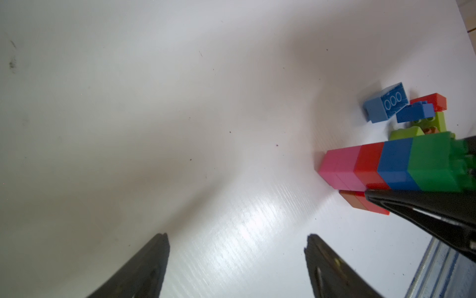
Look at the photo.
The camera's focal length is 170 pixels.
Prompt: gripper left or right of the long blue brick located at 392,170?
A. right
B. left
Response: B

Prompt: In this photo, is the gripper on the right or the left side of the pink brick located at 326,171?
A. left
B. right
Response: A

